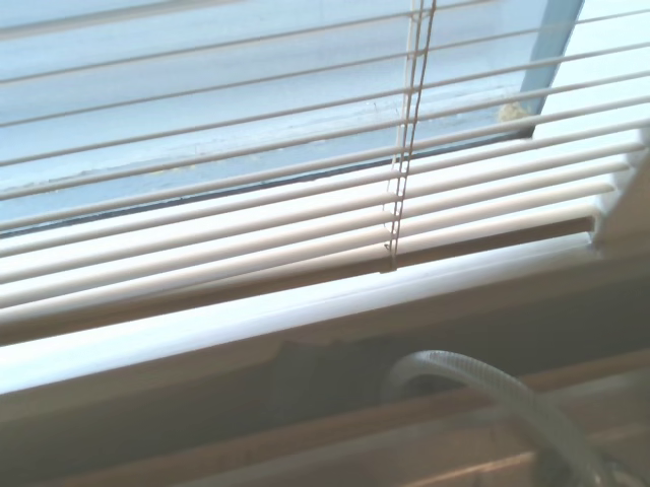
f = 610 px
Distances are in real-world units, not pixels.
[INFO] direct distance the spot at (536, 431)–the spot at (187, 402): 10.6 inches.
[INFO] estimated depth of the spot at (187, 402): 18.0 inches.
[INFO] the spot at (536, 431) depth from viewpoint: 11.1 inches.
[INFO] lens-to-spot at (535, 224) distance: 16.7 inches.
